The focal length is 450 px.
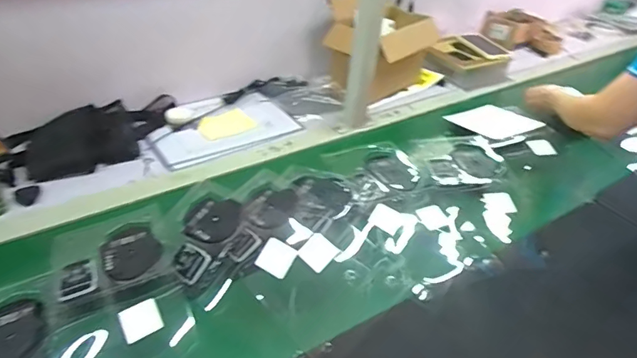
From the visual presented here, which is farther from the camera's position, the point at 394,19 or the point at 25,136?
the point at 394,19

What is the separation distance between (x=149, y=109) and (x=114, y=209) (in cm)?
33.7

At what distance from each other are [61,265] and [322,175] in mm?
421

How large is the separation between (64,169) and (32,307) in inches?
14.71

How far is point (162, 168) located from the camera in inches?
33.31

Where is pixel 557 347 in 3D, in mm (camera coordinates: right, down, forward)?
(307, 217, 594)

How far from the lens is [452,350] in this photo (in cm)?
56.1

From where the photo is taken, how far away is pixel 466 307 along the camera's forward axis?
0.614m

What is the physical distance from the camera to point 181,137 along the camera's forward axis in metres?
0.947

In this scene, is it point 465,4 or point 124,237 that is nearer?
point 124,237

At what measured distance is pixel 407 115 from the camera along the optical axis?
106.3 cm

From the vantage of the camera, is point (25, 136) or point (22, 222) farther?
point (25, 136)

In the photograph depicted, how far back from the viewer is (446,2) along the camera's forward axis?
1.250 m

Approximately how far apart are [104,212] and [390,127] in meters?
0.605

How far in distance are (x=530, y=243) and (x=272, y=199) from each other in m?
0.411

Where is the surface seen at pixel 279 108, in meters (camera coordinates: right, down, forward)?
(-0.089, -0.161, 1.021)

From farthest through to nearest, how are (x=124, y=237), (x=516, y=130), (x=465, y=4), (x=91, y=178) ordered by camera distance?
1. (x=465, y=4)
2. (x=516, y=130)
3. (x=91, y=178)
4. (x=124, y=237)

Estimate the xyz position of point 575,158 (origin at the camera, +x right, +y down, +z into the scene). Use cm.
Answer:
(52.4, -4.3, 93.9)

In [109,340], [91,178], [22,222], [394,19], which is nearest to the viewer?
[109,340]

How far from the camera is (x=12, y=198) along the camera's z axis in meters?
0.779

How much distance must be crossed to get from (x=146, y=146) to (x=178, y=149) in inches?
2.65

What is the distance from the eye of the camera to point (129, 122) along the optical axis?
95.2 cm

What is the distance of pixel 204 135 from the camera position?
95.1cm
